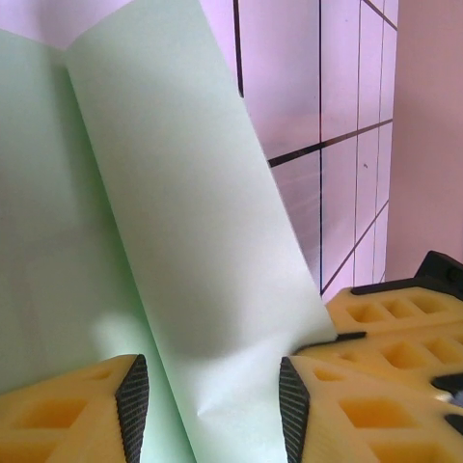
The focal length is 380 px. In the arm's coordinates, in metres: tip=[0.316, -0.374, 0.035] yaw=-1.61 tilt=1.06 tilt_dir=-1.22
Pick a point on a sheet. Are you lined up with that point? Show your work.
Sheet: at (190, 222)
Spot straight below the gripper: (207, 371)
Gap right in the image ≈ -0.006 m
Gap up in the image ≈ 0.038 m
Image right, in the arm's axes = (cos(yaw), sin(yaw)) = (cos(-1.61), sin(-1.61)) = (-0.039, -0.999)
Image up, in the arm's axes = (-sin(yaw), cos(yaw)) = (0.999, -0.039)
Move = gap right * image right + gap up * image up = -0.006 * (-0.039, -0.999) + 0.038 * (0.999, -0.039) = (0.038, 0.005) m
Goal = tip + move = (0.316, -0.374) + (0.038, 0.005) = (0.354, -0.369) m
Length of the move = sqrt(0.038^2 + 0.005^2) = 0.038 m
Lined up (within 0.02 m)? 0.038 >= 0.02, so no
